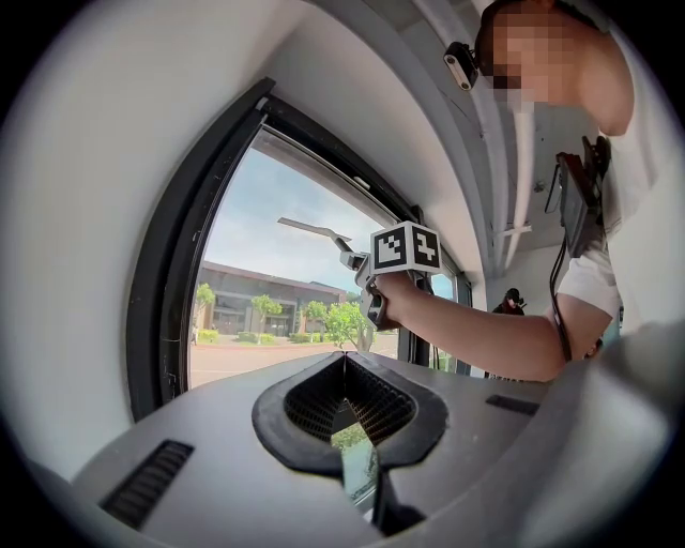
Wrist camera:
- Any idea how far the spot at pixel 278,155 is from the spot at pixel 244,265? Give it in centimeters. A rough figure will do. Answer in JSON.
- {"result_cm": 37}
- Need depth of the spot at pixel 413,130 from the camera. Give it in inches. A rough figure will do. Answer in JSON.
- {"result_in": 17}
